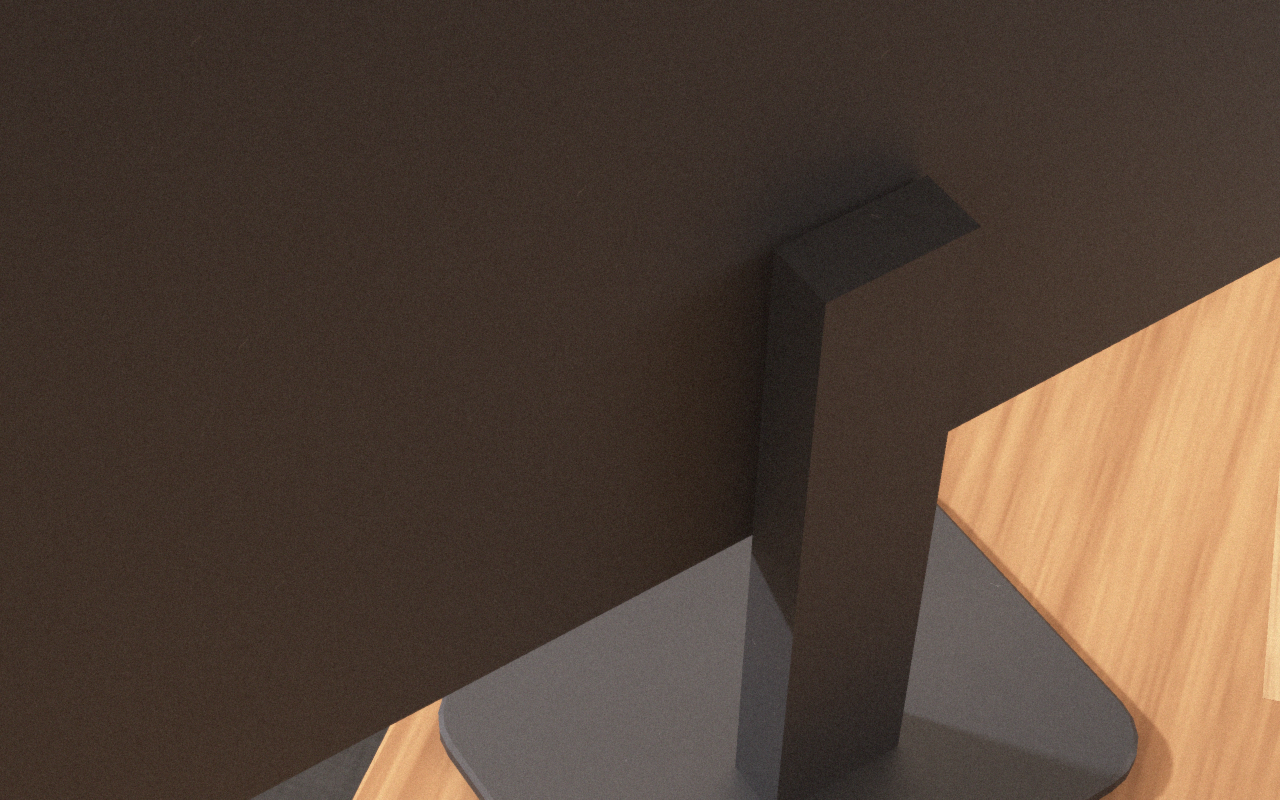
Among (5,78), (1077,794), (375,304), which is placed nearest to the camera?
(5,78)

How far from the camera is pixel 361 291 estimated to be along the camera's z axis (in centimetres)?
64.8

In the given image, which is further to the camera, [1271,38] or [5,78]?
[1271,38]

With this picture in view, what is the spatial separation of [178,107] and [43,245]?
0.142 feet

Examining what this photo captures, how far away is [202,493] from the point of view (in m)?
0.665

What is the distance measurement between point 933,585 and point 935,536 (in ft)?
0.078

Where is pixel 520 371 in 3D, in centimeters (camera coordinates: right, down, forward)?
(-3.3, -0.8, 70.9)

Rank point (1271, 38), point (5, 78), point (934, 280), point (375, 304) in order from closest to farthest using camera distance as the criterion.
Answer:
point (5, 78) → point (375, 304) → point (934, 280) → point (1271, 38)

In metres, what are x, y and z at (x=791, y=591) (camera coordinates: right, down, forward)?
(0.048, 0.061, 0.830)

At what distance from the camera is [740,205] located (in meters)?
0.716

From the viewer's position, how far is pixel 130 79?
0.558 meters

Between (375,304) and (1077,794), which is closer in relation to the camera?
(375,304)

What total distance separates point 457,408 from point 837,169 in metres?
0.128

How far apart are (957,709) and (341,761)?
0.809 metres

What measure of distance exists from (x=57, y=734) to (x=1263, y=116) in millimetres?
432

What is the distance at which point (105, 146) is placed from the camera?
1.859ft

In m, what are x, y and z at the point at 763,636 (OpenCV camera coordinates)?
(0.041, 0.079, 0.866)

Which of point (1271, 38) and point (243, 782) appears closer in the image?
point (243, 782)

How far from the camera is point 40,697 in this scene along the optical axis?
2.240 feet

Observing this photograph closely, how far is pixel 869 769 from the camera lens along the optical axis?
0.942 metres

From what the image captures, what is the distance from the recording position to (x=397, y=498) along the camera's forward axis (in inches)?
28.16

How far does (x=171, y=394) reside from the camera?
633 millimetres

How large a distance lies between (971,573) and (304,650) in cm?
34.4
